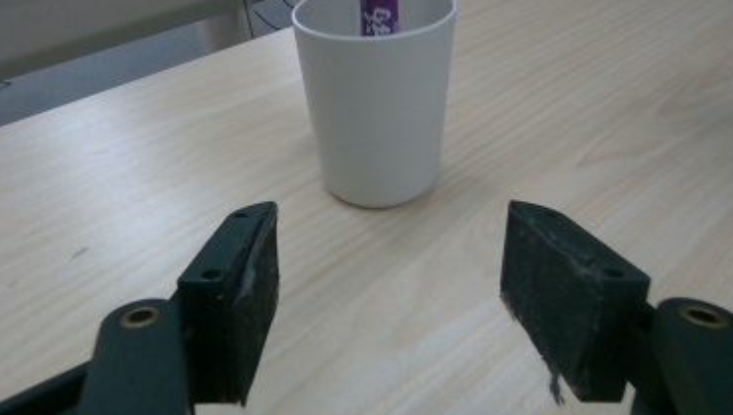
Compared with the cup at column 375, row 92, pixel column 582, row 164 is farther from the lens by 69 mm.
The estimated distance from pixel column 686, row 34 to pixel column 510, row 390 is 372 mm.
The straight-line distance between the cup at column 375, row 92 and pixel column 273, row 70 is 230 mm.
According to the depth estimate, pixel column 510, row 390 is 161 mm from the camera.
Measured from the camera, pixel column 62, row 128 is 334 mm away.
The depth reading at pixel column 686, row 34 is 371 mm.
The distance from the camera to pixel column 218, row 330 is 70 mm.
